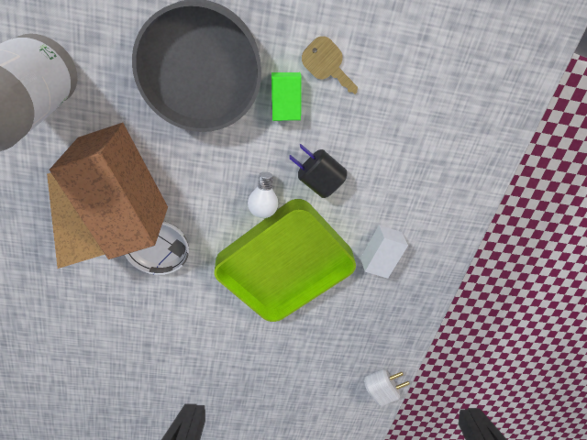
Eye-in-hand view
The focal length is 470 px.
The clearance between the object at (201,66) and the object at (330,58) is 1.2 inches.
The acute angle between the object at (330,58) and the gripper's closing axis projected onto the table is 44 degrees.
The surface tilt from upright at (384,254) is 90 degrees.
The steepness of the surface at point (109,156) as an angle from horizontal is 89 degrees.
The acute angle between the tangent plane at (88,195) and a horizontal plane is 0 degrees.
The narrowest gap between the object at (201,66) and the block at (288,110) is 0.3 inches.
